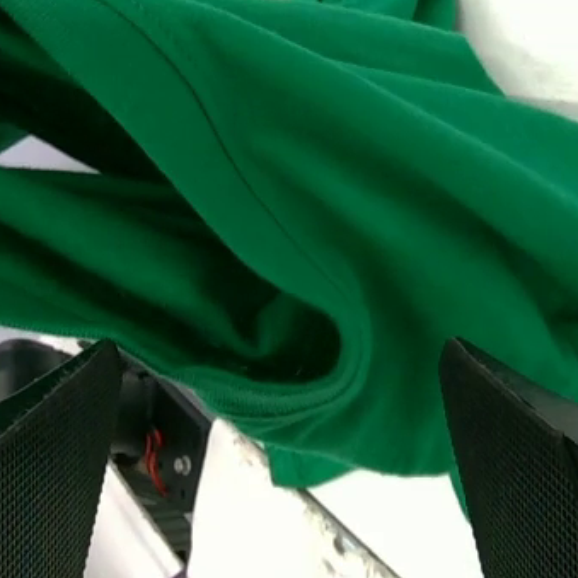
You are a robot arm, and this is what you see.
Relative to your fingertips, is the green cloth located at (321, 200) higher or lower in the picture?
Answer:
In the picture, the green cloth located at (321, 200) appears higher than the fingertips.
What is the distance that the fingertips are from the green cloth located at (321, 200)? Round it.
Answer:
The Euclidean distance from the gripper fingertips to the green cloth located at (321, 200) is 4 cm.
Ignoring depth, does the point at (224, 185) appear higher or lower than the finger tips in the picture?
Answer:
The point at (224, 185) is higher in the picture.
